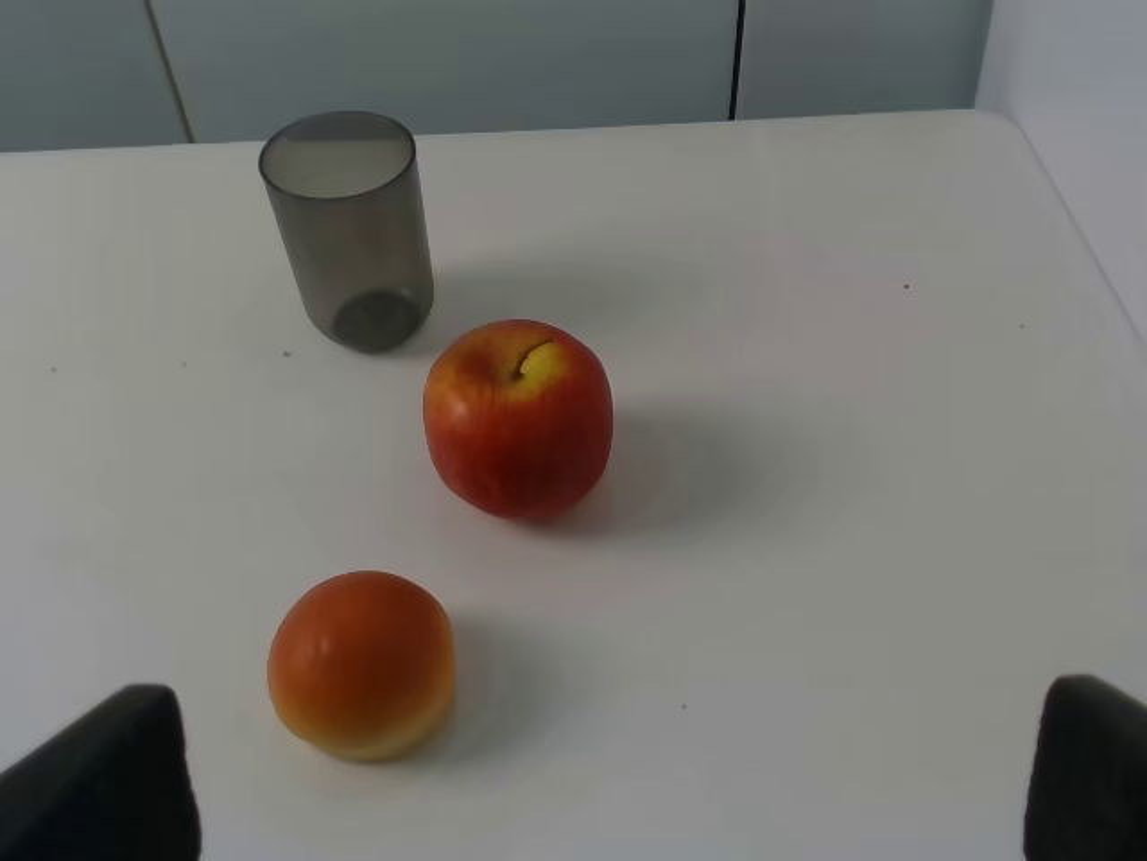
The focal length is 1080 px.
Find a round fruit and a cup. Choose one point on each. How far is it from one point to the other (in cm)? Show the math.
Round fruit: at (361, 662), depth ≈ 36.2 cm
Cup: at (350, 223), depth ≈ 46.7 cm
Gap in the image plane ≈ 16.9 cm
Depth gap = 46.7 - 36.2 = 10.5 cm
Total distance = √(gap in the image plane² + depth gap²) = √(16.9² + 10.5²) = 19.9 cm
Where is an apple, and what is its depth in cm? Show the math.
Position in the image: (517, 418)
Edges: (518, 320), (518, 521)
Apparent span = 521 - 320 = 201 px
Actual span ≈ 8.2 cm
Depth = focal length · actual span / apparent span = 1080 · 8.2 / 201 = 44.1 cm
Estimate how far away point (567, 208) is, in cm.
60.2
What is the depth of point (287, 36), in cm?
75.2
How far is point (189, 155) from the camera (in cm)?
64.2
